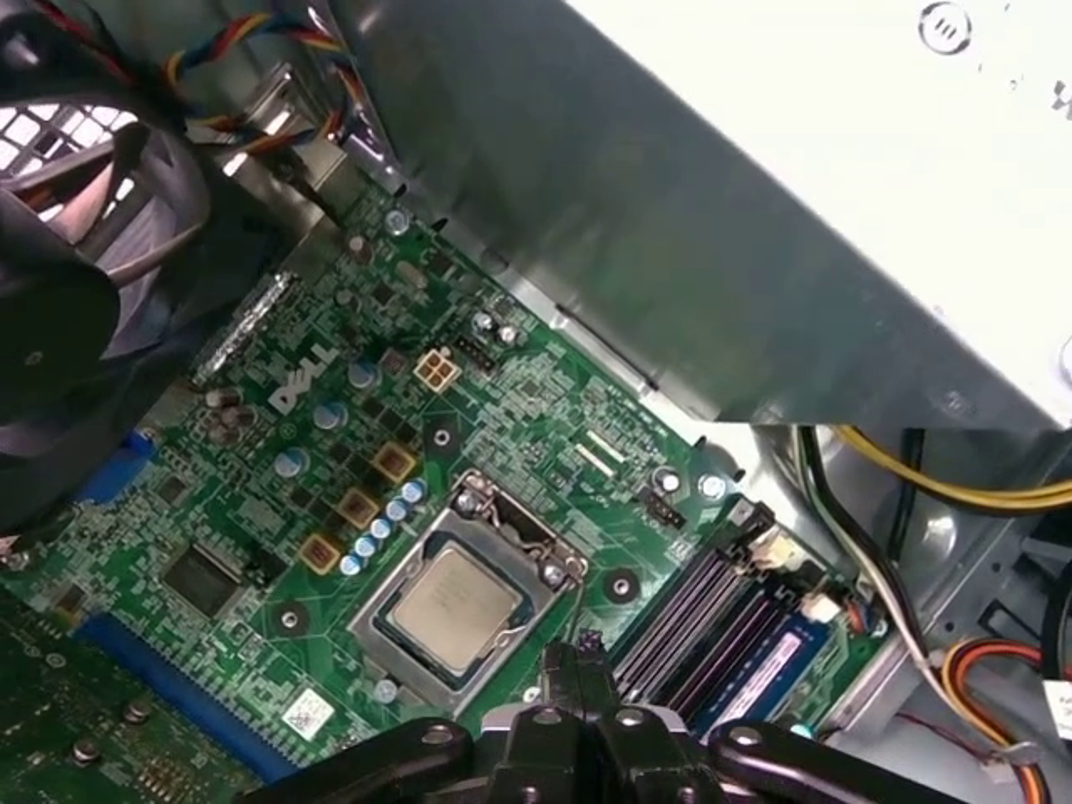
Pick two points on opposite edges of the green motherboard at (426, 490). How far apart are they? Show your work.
Real size: about 16.0 cm
Edges: (231, 713), (560, 337)
Size in pixels = sqrt((560 - 231)^2 + (713 - 337)^2) = 500 px
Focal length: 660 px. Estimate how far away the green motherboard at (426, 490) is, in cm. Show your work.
Depth = focal length * real size / size in pixels = 660 * 16.0 / 500 = 21.1 cm
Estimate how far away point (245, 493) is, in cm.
21.1
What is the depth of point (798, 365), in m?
0.119
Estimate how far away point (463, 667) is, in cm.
21.0
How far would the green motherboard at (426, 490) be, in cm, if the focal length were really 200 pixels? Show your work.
Depth = focal length * real size / size in pixels = 200 * 16.0 / 500 = 6.4 cm
